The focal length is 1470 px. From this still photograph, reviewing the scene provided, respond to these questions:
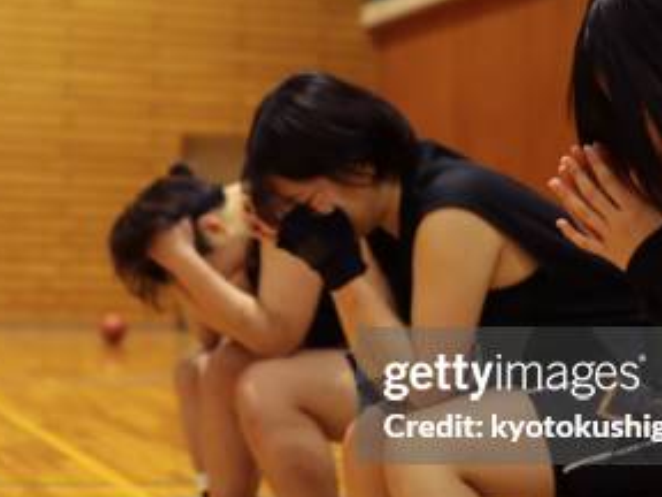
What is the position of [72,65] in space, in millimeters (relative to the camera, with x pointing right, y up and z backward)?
(-1985, 1404, -11186)

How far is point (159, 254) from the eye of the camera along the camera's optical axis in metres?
2.71

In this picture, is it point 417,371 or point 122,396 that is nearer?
point 417,371

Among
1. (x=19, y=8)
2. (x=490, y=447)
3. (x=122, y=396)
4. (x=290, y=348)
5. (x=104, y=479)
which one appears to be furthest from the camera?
(x=19, y=8)

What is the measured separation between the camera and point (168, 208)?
2.74 m

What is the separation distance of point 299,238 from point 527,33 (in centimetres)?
780

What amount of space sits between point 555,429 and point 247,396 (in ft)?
2.60

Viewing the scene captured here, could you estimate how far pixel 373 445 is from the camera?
1.94 metres

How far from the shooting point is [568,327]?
2002 mm

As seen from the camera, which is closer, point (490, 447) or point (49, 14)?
point (490, 447)

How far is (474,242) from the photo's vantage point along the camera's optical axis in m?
1.93

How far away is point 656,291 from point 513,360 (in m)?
0.58

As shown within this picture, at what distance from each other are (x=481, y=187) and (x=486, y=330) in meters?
0.19

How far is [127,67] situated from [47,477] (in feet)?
24.4

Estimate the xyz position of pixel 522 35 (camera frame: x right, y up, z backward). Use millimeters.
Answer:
(1246, 1385, -9678)

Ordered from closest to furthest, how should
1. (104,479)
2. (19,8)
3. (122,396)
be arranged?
(104,479) → (122,396) → (19,8)

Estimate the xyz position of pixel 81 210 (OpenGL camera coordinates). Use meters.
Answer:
(-1.91, 0.29, -11.18)

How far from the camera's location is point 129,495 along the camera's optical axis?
13.0ft

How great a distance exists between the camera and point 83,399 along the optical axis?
631cm

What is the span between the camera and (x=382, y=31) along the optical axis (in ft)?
38.8

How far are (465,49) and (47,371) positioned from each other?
14.1 feet

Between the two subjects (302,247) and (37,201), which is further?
(37,201)

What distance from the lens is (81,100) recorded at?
36.8 ft
